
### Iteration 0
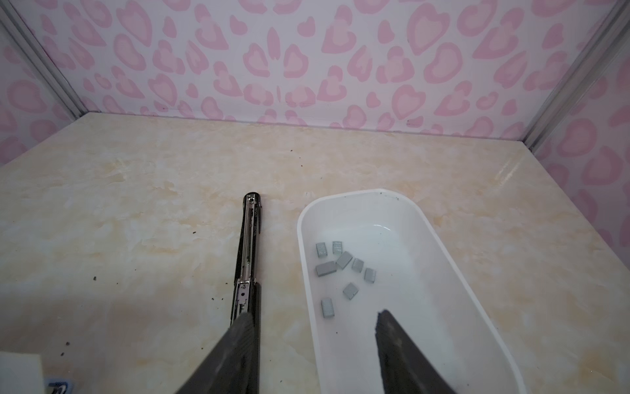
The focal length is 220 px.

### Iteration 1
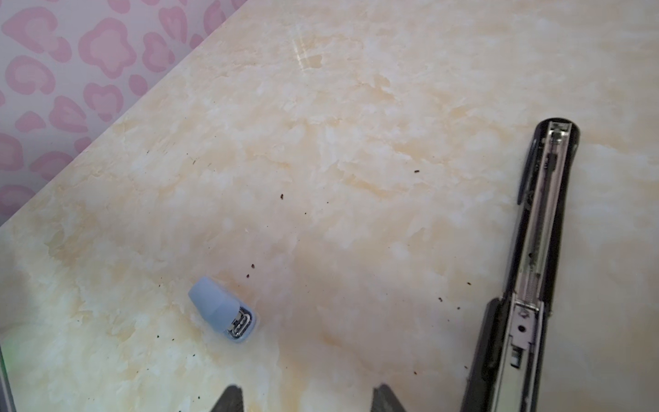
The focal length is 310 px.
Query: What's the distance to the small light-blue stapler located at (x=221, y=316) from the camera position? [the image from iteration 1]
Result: 21.7 cm
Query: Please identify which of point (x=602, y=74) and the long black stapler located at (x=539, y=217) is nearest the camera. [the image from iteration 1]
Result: The long black stapler located at (x=539, y=217)
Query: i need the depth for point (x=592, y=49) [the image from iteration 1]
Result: 31.7 cm
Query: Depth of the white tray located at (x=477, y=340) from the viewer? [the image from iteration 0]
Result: 21.0 cm
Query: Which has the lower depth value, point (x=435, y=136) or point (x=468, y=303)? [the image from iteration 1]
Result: Point (x=468, y=303)
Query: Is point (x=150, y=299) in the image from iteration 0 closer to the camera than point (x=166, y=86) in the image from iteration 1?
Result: Yes
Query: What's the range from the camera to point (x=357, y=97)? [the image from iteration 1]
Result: 36.7 cm
